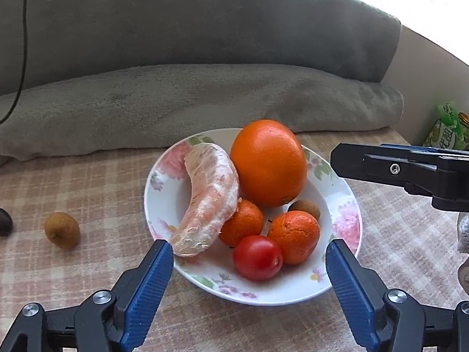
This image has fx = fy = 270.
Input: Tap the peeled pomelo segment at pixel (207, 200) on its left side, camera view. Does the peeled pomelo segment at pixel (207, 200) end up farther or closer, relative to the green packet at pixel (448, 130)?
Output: Closer.
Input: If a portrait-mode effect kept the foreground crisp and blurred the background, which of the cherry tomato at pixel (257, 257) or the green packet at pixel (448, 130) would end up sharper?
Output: The cherry tomato.
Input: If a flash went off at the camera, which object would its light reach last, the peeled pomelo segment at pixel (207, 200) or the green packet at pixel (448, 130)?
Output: The green packet.
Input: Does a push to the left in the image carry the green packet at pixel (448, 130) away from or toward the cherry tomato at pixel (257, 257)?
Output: Toward.
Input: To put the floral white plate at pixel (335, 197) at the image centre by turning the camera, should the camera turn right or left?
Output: Right.
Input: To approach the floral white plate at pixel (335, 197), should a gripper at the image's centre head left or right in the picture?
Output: Right.
